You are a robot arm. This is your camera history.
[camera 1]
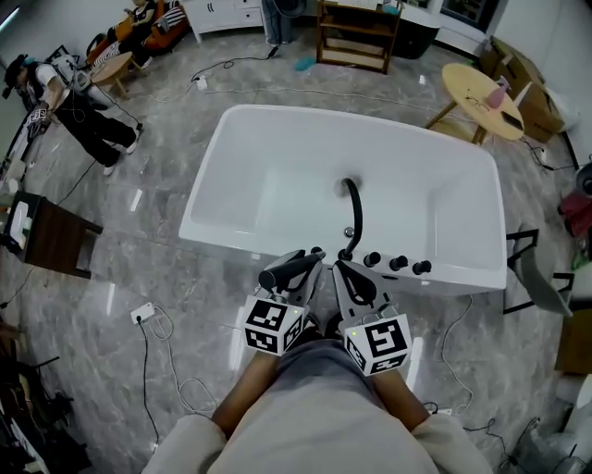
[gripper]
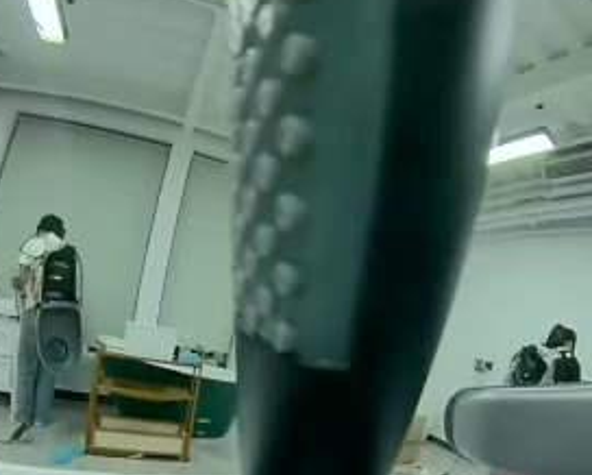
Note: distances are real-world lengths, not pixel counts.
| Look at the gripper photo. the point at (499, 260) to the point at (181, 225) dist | 11.6 feet |
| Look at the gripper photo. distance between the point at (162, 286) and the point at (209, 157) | 4.6 feet |
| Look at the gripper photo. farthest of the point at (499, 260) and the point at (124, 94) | the point at (499, 260) |
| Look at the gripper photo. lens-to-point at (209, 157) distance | 11.4 feet |
